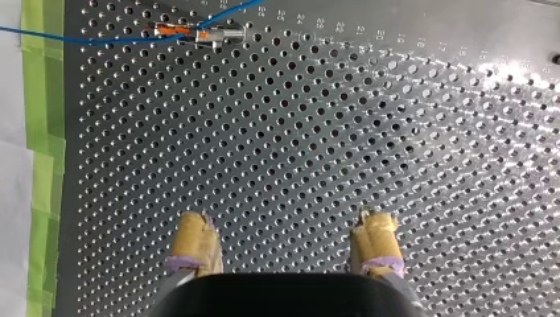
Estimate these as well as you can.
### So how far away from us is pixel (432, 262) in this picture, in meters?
I'd say 0.460 m.

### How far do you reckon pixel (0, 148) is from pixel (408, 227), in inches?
That's roughly 20.0 in.

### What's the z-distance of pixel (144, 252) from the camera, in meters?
The camera is 0.516 m from pixel (144, 252).

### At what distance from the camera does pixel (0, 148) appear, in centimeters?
About 50.1 cm.

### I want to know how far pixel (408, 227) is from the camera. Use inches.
It's roughly 17.7 in from the lens.

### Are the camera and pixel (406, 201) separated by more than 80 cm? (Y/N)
N

